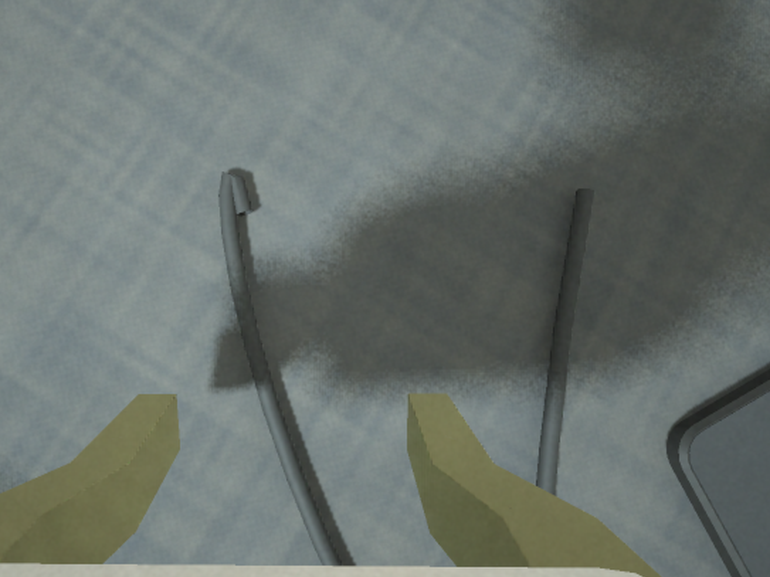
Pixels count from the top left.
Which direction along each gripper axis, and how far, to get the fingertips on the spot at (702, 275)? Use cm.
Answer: right 13.3, then up 2.8, then forward 4.9
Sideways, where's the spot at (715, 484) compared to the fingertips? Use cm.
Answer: right 12.5
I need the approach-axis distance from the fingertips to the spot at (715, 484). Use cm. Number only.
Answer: 2.2
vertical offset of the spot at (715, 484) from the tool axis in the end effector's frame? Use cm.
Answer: down 3.0
